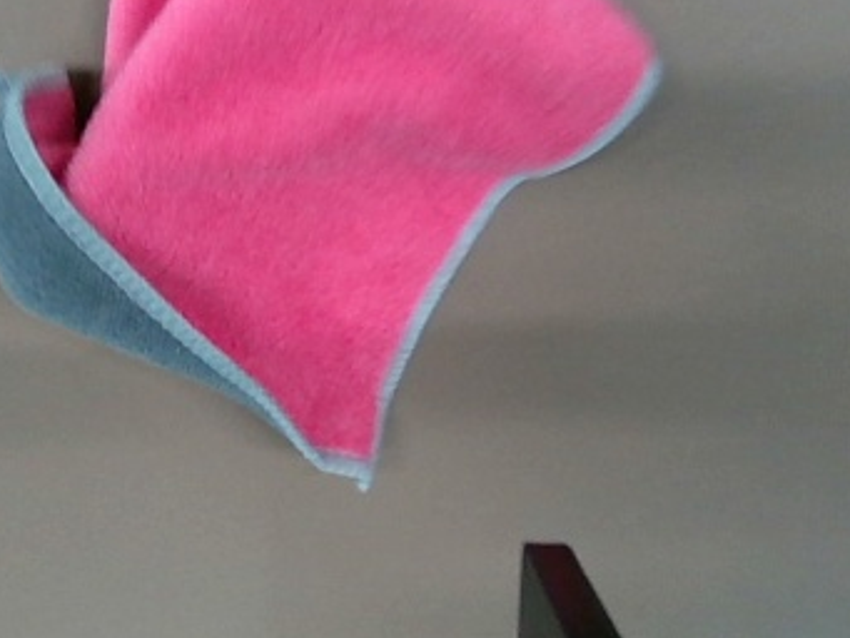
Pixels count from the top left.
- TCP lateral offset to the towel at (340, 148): right 2 centimeters
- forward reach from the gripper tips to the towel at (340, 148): 12 centimeters
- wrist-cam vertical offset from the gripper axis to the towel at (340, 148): up 6 centimeters
